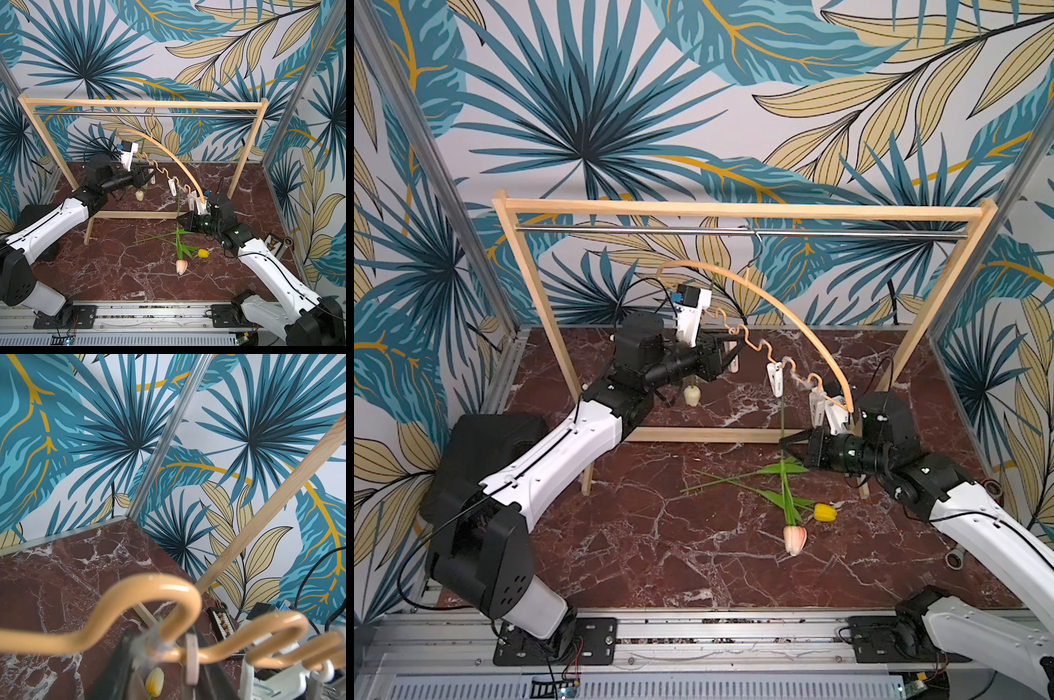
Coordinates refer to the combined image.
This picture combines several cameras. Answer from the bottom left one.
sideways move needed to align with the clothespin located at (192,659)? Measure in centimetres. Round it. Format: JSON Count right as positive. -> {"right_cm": 1}
